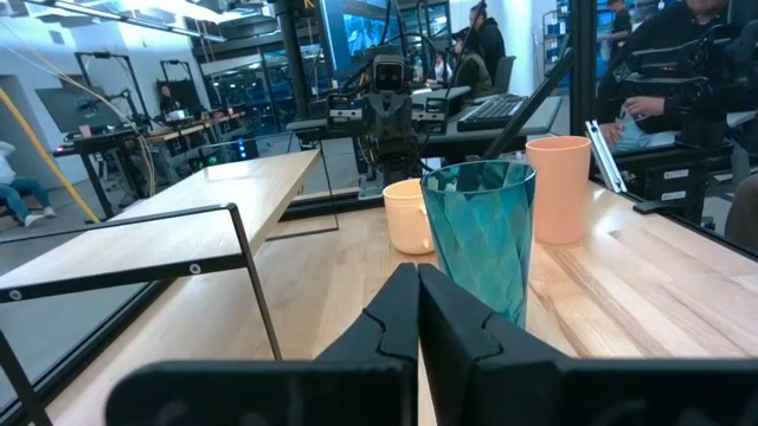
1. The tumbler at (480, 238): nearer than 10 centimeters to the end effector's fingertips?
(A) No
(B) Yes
(A)
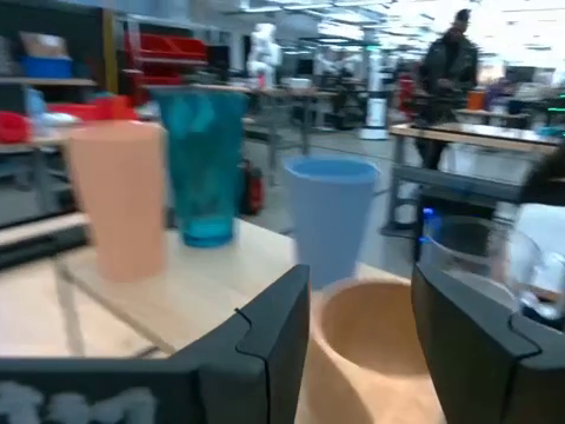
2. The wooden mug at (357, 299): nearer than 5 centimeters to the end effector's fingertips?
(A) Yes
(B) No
(B)
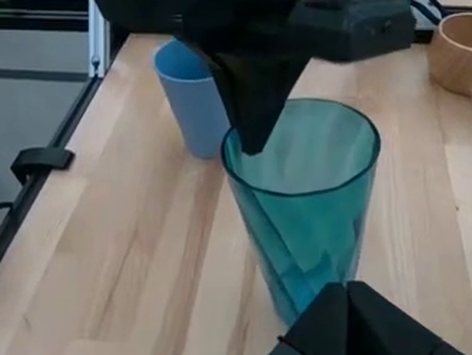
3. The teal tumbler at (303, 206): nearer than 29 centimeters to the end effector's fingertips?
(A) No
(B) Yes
(B)
